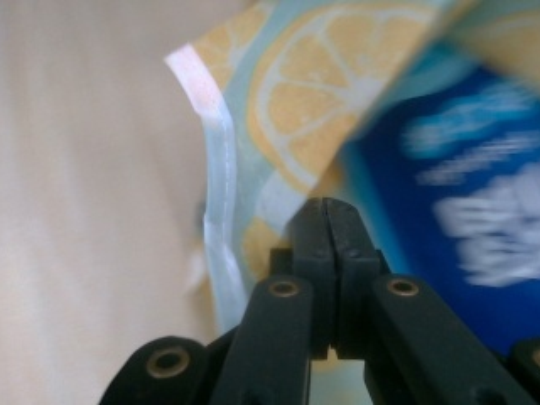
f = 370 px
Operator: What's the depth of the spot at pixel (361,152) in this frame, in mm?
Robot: Around 152 millimetres.
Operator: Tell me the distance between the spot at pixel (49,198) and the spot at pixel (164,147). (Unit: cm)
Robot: Approximately 5.9 centimetres.
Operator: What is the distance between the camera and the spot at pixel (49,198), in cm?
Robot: Around 17.9 centimetres.
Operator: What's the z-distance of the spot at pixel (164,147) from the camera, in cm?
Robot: About 18.5 centimetres from the camera.
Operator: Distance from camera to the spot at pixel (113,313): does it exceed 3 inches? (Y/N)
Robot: Y.
